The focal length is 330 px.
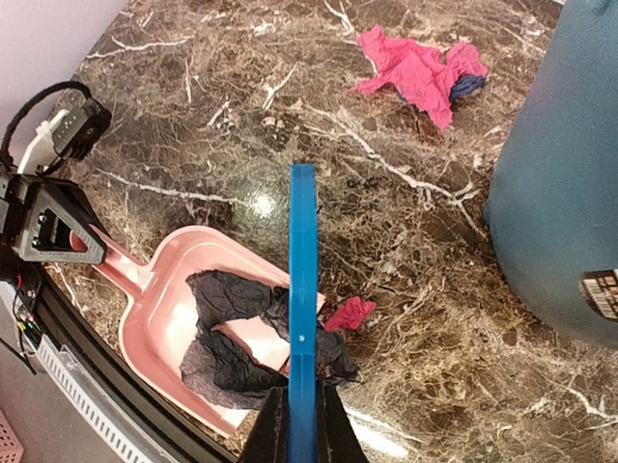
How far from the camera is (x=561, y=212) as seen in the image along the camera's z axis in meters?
0.12

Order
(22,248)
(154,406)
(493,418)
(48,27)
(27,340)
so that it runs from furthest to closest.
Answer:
1. (48,27)
2. (27,340)
3. (154,406)
4. (493,418)
5. (22,248)

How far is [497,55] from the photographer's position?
0.986 feet

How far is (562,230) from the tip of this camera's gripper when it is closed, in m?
0.13

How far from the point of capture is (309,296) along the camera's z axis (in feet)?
0.29

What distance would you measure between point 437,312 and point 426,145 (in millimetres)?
160

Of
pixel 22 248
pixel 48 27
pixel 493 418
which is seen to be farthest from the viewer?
pixel 48 27

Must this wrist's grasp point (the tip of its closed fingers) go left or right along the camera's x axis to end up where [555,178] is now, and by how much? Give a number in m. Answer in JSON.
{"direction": "right", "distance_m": 0.113}

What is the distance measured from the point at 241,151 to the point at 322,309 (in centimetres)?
18.8

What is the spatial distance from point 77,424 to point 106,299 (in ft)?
0.65

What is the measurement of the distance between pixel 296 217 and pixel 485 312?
0.25 meters

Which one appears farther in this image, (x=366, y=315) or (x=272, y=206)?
(x=272, y=206)

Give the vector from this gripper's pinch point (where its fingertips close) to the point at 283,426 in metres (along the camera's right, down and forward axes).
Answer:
(-0.004, -0.003, -0.020)

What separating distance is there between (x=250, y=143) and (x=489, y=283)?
0.28m

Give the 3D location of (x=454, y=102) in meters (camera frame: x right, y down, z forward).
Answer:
(0.162, -0.136, 0.303)

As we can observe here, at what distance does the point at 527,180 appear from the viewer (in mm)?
151

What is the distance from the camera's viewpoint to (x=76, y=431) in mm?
335

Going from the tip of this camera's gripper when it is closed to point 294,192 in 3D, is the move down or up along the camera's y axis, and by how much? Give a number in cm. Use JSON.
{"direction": "up", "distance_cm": 6.4}

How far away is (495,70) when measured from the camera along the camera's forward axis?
29.8cm

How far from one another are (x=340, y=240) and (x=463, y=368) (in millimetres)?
165

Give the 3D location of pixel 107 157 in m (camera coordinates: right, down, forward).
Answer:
(-0.275, -0.107, 0.413)

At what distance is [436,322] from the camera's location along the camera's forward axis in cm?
26.8

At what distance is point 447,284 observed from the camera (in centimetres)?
27.2

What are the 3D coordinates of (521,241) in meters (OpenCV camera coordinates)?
(0.137, 0.006, 0.173)

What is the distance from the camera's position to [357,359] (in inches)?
10.97

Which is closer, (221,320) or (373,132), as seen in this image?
(221,320)

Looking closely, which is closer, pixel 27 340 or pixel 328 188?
pixel 328 188
